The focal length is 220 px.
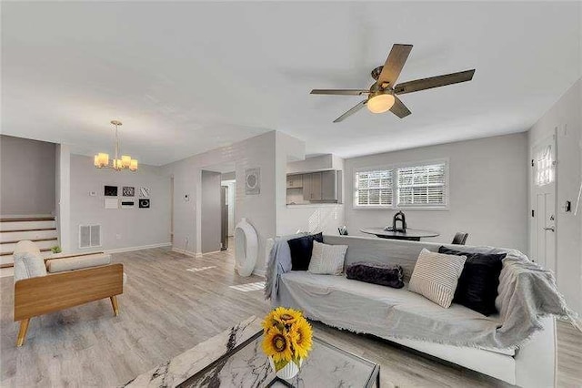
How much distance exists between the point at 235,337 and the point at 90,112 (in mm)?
3431

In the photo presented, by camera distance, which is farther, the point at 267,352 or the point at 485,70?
the point at 485,70

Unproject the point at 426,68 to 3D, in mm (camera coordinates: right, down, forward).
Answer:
(1237, -1145, 2049)

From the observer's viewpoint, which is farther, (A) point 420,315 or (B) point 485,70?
(B) point 485,70

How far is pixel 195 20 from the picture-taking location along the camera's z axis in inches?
60.2

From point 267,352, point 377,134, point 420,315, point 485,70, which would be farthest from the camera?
point 377,134

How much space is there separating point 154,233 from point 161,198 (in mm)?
1085

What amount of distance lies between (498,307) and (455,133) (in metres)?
3.44

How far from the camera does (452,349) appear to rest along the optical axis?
5.23ft

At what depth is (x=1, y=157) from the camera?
4.89 m

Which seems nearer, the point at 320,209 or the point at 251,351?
the point at 251,351

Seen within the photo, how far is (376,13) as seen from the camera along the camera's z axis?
1.48 metres

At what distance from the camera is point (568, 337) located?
212cm

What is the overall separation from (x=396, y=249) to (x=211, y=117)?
300cm

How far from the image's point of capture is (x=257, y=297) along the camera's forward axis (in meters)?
3.06

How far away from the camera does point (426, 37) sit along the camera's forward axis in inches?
66.4

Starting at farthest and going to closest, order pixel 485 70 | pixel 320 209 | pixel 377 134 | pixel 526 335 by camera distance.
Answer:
pixel 320 209 → pixel 377 134 → pixel 485 70 → pixel 526 335

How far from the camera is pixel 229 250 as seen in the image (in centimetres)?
624

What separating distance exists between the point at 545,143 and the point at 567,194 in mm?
1100

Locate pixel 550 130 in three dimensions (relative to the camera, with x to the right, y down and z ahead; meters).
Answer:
(3.40, -0.83, 2.93)

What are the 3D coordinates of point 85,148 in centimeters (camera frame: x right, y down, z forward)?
(-462, -101, 502)

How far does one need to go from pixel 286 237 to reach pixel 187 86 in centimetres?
205

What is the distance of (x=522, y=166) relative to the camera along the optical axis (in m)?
4.04
